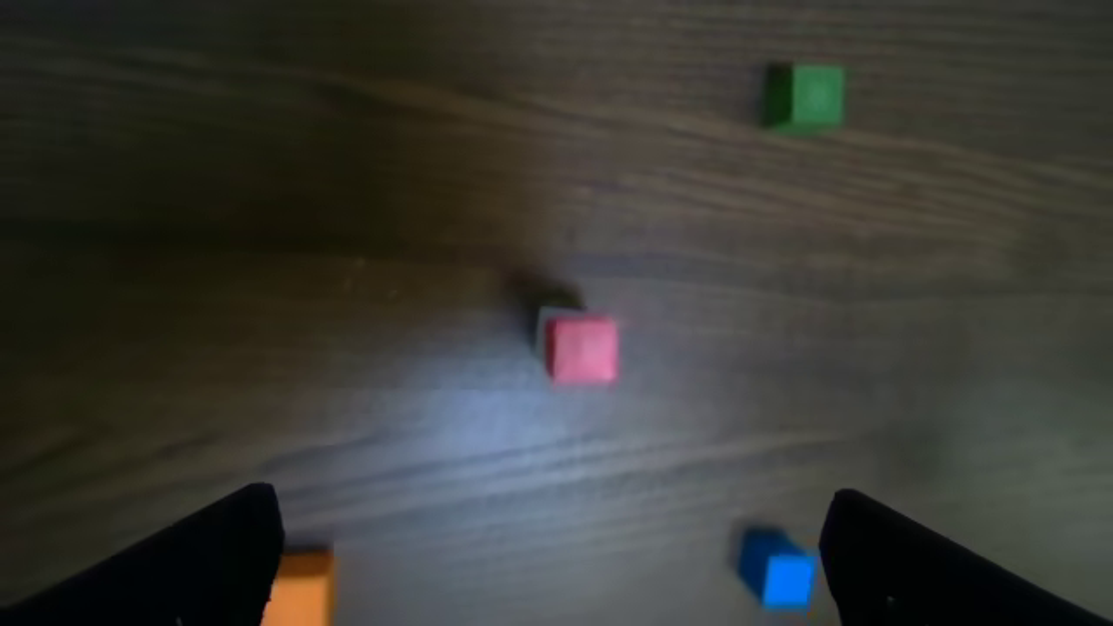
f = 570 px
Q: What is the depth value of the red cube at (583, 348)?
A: around 0.242 metres
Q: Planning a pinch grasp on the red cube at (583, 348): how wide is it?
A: around 0.031 metres
